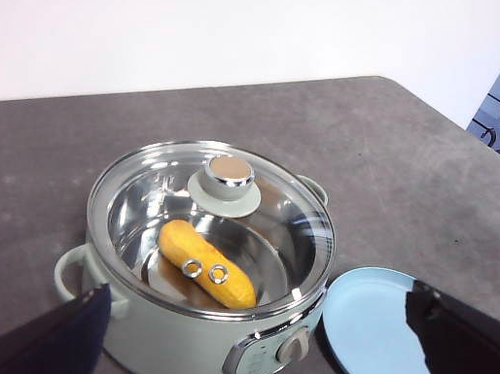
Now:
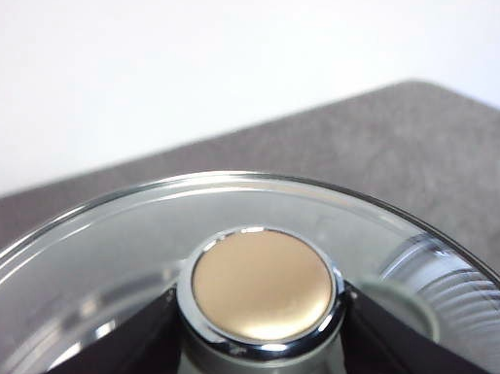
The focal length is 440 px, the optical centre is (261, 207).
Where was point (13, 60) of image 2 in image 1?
[93, 1]
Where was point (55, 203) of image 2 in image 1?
[101, 109]
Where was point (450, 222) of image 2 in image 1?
[371, 177]
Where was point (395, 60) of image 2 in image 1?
[368, 57]
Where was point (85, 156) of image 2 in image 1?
[124, 81]
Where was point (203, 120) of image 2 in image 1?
[213, 73]
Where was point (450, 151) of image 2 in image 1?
[389, 133]
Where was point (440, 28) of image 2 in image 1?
[408, 39]
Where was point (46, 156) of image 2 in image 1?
[98, 75]
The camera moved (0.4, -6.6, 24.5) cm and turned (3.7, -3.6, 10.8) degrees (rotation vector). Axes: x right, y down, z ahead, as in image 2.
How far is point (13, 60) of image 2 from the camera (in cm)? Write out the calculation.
In image 1: (93, 1)
Lens distortion: small
Corrected for the turn = (93, 1) rotated by (-3.7, 3.6, -10.8) degrees = (97, 69)
Parallax in x = 97 - 13 = 84 px
Pixels from centre = 97 - 261 = -164 px
Depth = (focal length × move right - pixels from centre × move ahead) / parallax = (440 × 0.4 - (-164) × 24.5) / 84 = (176 - (-4018)) / 84 = 4194 / 84 = 49.9 cm
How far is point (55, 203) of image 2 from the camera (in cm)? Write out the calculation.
In image 1: (101, 109)
Lens distortion: small
Corrected for the turn = (101, 109) rotated by (-3.7, 3.6, -10.8) degrees = (121, 168)
Parallax in x = 121 - 55 = 66 px
Pixels from centre = 121 - 261 = -140 px
Depth = (focal length × move right - pixels from centre × move ahead) / parallax = (440 × 0.4 - (-140) × 24.5) / 66 = (176 - (-3430)) / 66 = 3606 / 66 = 54.6 cm
